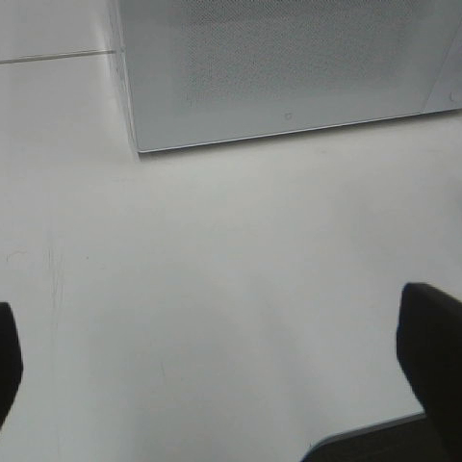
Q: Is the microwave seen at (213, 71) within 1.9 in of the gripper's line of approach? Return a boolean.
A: True
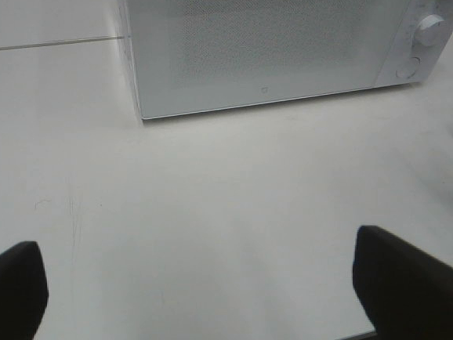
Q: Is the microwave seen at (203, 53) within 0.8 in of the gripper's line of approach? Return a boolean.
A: False
